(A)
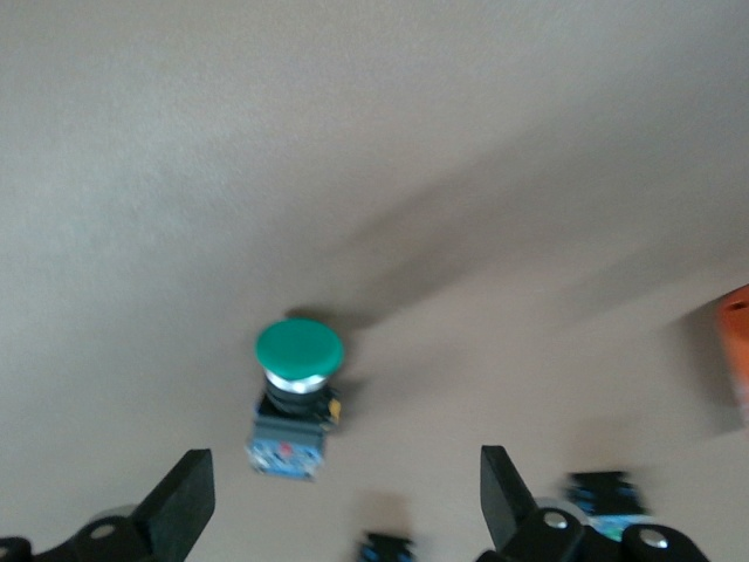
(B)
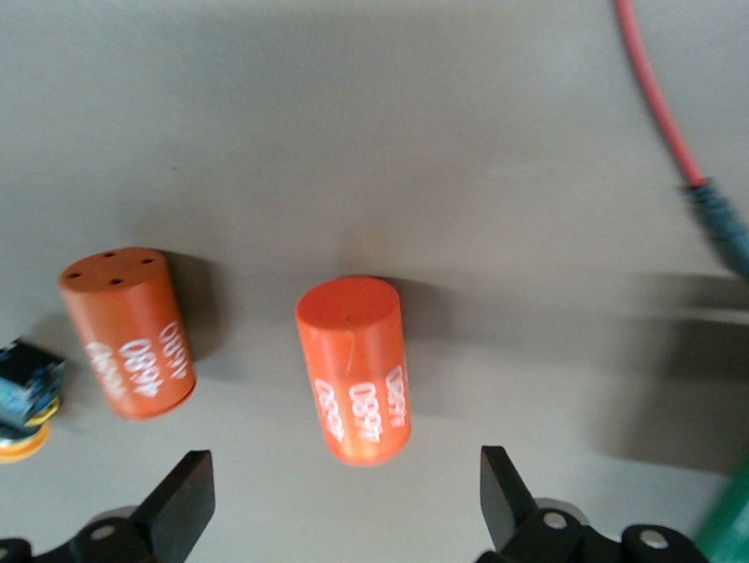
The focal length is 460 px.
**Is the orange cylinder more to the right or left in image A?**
right

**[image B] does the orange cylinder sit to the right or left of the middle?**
left

